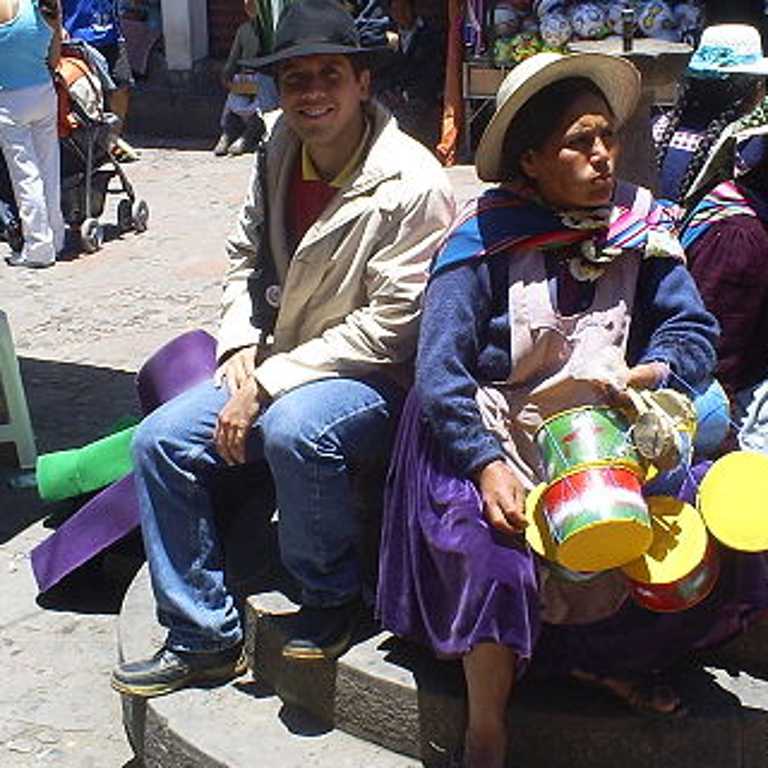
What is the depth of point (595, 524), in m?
3.006
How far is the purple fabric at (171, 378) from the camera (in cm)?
460.9
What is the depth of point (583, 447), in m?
3.104
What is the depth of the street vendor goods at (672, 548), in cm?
315.6
